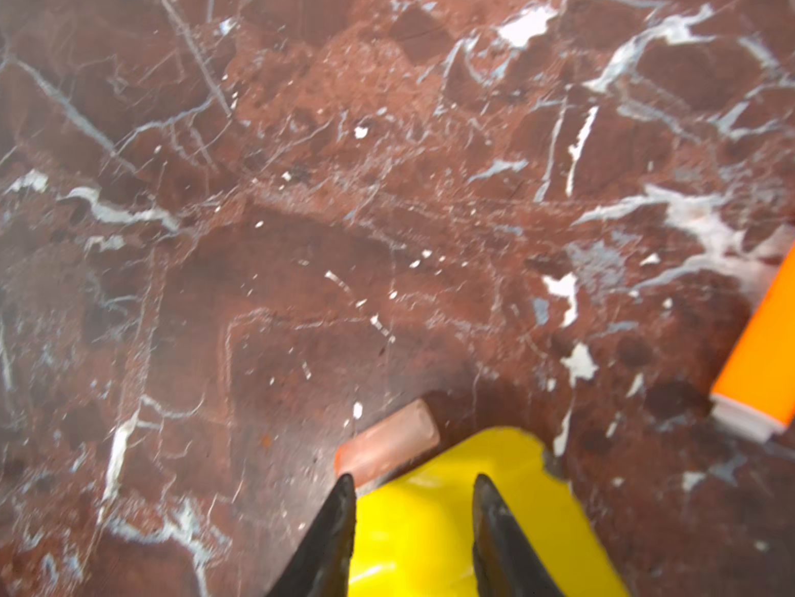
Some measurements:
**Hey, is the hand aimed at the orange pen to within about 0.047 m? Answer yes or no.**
No.

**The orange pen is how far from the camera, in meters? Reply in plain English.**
The picture puts the orange pen at a depth of 0.09 m.

